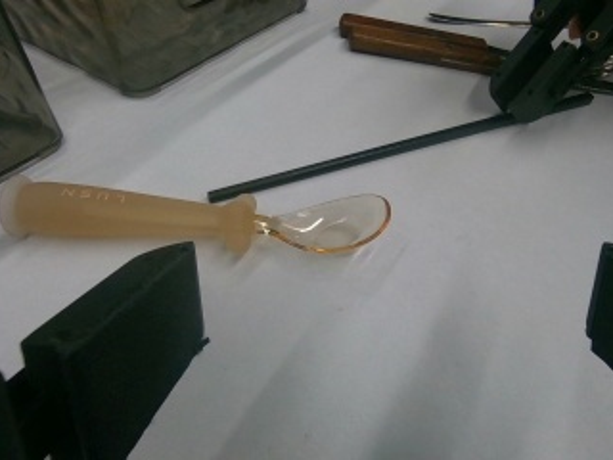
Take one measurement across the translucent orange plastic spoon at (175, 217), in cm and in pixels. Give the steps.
Real span ≈ 13.0 cm
Opposite edges: (1, 208), (383, 229)
Span in pixels = √((383 − 1)² + (229 − 208)²) = 383 px
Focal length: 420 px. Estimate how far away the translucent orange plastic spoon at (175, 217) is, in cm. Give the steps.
Distance = focal length × real span / span in pixels = 420 × 13.0 / 383 = 14.3 cm
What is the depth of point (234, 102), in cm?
20.6
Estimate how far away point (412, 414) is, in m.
0.122
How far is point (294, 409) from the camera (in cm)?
11.8
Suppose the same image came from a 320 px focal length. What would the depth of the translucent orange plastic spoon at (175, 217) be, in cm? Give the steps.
Distance = focal length × real span / span in pixels = 320 × 13.0 / 383 = 10.9 cm
